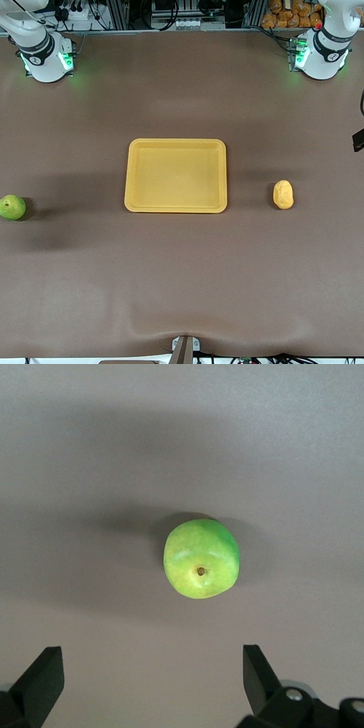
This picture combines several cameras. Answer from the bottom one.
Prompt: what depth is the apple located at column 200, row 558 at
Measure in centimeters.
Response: 29.4cm.

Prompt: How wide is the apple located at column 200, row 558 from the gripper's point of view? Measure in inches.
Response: 3.0in.

